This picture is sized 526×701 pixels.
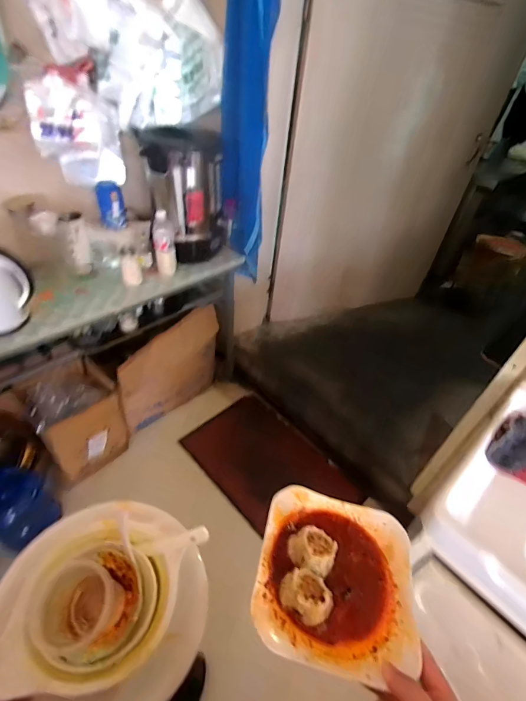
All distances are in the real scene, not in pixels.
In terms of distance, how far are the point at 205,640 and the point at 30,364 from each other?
1415 mm

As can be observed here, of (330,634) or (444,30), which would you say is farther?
(444,30)

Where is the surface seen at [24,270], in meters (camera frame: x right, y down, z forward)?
(-0.705, -0.236, 1.027)

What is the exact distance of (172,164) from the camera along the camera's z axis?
124.1 cm

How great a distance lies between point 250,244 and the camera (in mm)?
1471

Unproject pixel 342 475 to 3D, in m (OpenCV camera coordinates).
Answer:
(0.383, 0.602, 1.676)

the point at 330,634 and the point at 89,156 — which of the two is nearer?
the point at 330,634

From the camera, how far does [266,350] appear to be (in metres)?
2.049

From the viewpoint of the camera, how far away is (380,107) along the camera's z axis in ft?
5.135

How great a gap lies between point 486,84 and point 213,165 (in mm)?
1365

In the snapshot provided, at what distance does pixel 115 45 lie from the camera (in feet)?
3.541

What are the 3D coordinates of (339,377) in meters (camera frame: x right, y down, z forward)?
(0.431, 0.154, 1.948)

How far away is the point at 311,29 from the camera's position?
4.064 feet

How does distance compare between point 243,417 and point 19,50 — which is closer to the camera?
point 19,50

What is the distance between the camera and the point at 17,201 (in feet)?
4.294

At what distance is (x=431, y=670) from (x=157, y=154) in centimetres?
142.2

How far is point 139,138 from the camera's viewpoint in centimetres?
129.7

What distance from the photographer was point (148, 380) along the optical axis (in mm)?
1632

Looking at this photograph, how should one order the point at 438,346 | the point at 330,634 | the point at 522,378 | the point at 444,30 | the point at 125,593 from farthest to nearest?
1. the point at 438,346
2. the point at 444,30
3. the point at 522,378
4. the point at 125,593
5. the point at 330,634

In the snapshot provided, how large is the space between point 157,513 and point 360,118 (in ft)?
5.843

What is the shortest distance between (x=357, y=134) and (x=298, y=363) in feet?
3.885

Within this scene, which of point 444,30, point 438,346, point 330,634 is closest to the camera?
point 330,634

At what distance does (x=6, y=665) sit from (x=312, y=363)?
179.1 centimetres
